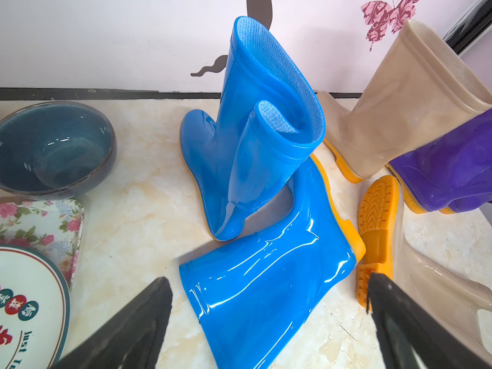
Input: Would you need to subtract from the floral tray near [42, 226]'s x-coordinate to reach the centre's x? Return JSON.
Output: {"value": "no"}
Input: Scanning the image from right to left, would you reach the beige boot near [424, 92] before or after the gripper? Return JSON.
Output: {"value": "before"}
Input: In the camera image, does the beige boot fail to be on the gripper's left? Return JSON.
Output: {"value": "yes"}
